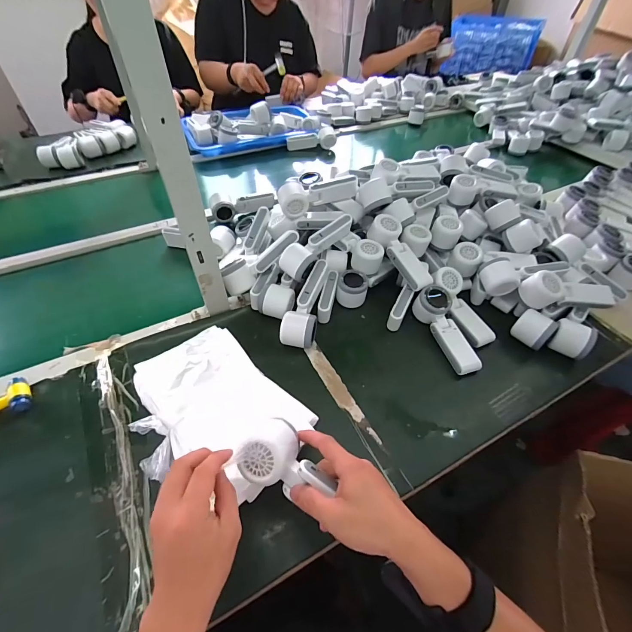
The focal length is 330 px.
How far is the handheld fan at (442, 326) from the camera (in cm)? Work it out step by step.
Endpoints: (424, 288), (464, 375)
Physical size ≈ 16.8 cm
Size in pixels = √((464 − 424)² + (375 − 288)²) = 96 px
Distance from the camera = focal length × physical size ÷ size in pixels = 330 × 16.8 ÷ 96 = 57.8 cm
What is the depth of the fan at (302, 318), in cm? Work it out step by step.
Endpoints: (320, 259), (300, 348)
Physical size ≈ 16.2 cm
Size in pixels = √((320 − 300)² + (348 − 259)²) = 91 px
Distance from the camera = focal length × physical size ÷ size in pixels = 330 × 16.2 ÷ 91 = 58.7 cm
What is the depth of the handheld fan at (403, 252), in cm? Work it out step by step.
Endpoints: (375, 217), (429, 284)
Physical size ≈ 16.8 cm
Size in pixels = √((429 − 375)² + (284 − 217)²) = 86 px
Distance from the camera = focal length × physical size ÷ size in pixels = 330 × 16.8 ÷ 86 = 64.5 cm
